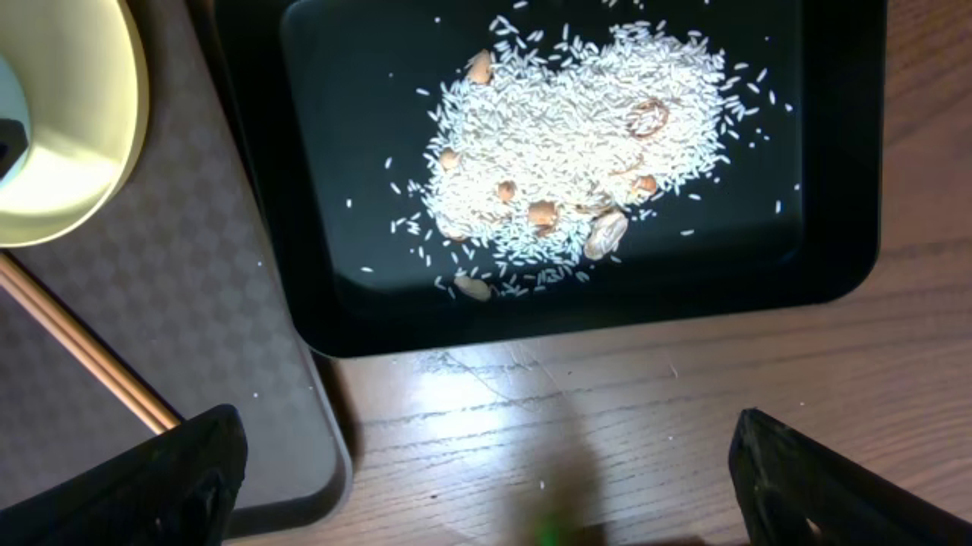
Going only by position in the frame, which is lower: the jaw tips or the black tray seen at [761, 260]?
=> The jaw tips are lower in the frame.
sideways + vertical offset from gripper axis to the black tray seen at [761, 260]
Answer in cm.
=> Aligning the claw with the black tray seen at [761, 260] in the gripper's own frame takes 14.4 cm to the right and 3.0 cm down.
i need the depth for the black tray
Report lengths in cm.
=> I'd say 25.5 cm.
